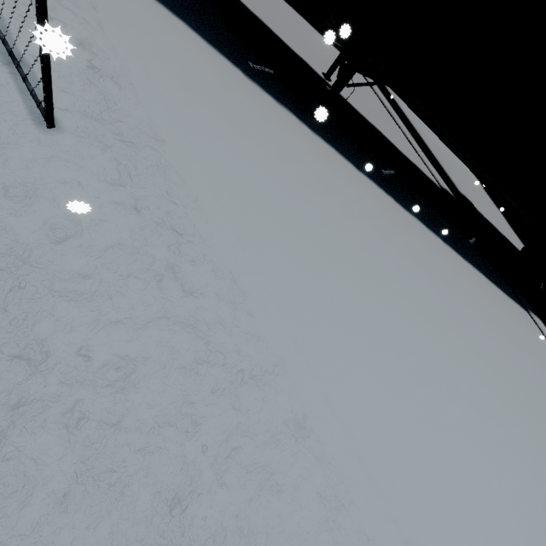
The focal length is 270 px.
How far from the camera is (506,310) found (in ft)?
22.9

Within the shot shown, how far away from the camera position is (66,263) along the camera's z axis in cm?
195

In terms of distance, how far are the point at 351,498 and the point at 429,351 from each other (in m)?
2.56

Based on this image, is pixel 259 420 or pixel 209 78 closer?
pixel 259 420

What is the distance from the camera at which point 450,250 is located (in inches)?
260

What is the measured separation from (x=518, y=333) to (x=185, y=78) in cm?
888

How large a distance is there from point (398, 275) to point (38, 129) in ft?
16.2

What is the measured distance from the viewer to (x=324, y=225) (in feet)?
13.5

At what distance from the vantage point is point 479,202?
927cm

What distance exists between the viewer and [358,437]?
282cm

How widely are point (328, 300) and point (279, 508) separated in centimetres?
209

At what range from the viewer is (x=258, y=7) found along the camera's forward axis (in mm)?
6570

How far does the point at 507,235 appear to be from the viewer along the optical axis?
9445 millimetres

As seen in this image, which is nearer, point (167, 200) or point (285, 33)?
point (167, 200)

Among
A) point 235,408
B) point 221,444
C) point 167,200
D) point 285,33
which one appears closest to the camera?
point 221,444

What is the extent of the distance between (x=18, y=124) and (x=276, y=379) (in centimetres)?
302

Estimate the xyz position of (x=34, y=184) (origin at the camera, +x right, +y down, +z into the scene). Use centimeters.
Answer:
(-179, -66, 205)

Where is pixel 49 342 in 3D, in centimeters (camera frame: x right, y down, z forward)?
(-140, 44, 171)

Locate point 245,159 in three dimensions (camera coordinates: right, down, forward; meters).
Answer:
(-0.38, -1.57, 3.77)

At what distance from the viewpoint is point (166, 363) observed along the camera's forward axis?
2.03m

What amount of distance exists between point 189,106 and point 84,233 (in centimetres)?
244

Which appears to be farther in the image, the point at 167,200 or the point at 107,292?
the point at 167,200

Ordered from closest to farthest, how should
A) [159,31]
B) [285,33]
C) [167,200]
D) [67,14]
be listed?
1. [167,200]
2. [67,14]
3. [159,31]
4. [285,33]
